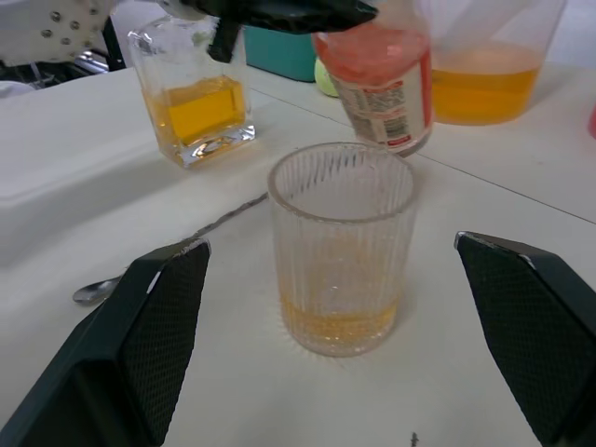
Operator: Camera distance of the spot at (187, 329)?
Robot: Approximately 84 millimetres.
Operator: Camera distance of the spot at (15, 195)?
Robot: Approximately 329 millimetres.
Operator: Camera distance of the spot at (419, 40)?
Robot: Approximately 211 millimetres.
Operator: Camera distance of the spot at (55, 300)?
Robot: Approximately 231 millimetres.
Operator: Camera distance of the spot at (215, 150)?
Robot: Approximately 375 millimetres.
